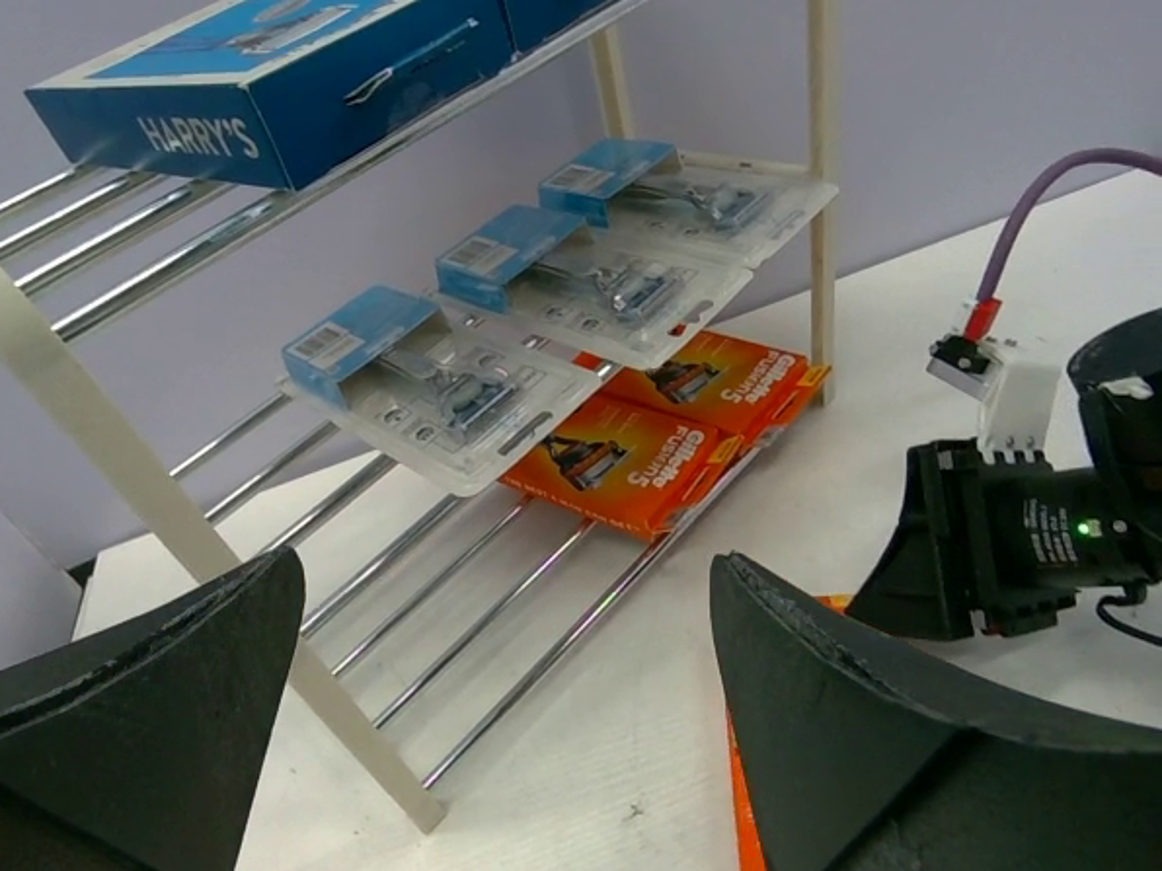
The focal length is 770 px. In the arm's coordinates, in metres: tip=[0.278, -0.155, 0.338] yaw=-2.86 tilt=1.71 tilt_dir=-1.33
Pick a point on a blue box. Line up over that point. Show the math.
Blue box: at (254, 92)
Going straight down, the gripper lands: below the image
Error right in the image ≈ -0.068 m
Error up in the image ≈ 0.144 m
Image right, in the arm's axes = (cos(yaw), sin(yaw)) = (cos(-2.86), sin(-2.86)) = (-0.961, -0.278)
Image up, in the arm's axes = (-sin(yaw), cos(yaw)) = (0.278, -0.961)
Move = error right × image right + error up × image up = -0.068 × (-0.961, -0.278) + 0.144 × (0.278, -0.961) = (0.105, -0.119) m
New position = tip + move = (0.278, -0.155) + (0.105, -0.119) = (0.383, -0.274) m
Distance to move = √(0.105² + (-0.119)²) = 0.159 m
Lined up already (within 0.02 m)? 0.159 ≥ 0.02, so no
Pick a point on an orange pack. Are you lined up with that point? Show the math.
Orange pack: at (626, 466)
Going straight down, the gripper lands: below the image
Error right in the image ≈ 0.004 m
Error up in the image ≈ 0.317 m
Image right, in the arm's axes = (cos(yaw), sin(yaw)) = (cos(-2.86), sin(-2.86)) = (-0.961, -0.278)
Image up, in the arm's axes = (-sin(yaw), cos(yaw)) = (0.278, -0.961)
Move = error right × image right + error up × image up = 0.004 × (-0.961, -0.278) + 0.317 × (0.278, -0.961) = (0.084, -0.306) m
New position = tip + move = (0.278, -0.155) + (0.084, -0.306) = (0.362, -0.461) m
Distance to move = √(0.084² + (-0.306)²) = 0.317 m
Lined up (within 0.02 m)? 0.317 ≥ 0.02, so no
